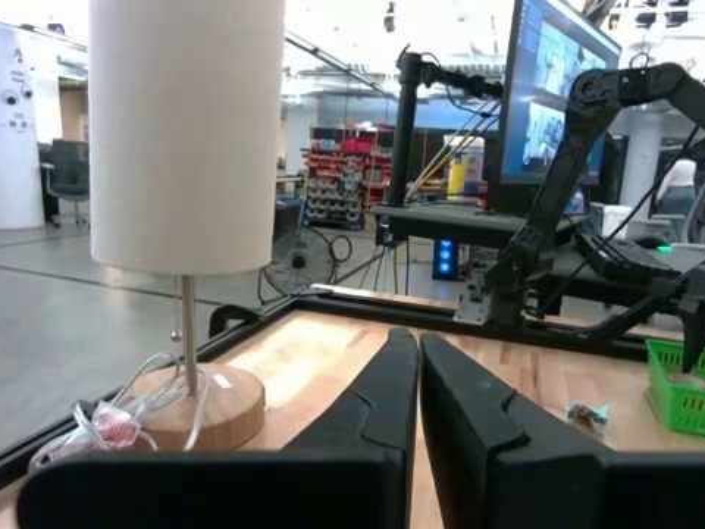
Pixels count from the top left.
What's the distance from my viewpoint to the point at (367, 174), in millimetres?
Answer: 4786 mm
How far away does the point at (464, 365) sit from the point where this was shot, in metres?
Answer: 0.085 m
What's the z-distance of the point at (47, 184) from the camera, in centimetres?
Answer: 487.7 cm
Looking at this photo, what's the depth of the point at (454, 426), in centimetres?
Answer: 7.5 cm
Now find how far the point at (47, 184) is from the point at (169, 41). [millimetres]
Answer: 5418 mm
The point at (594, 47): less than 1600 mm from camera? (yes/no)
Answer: yes
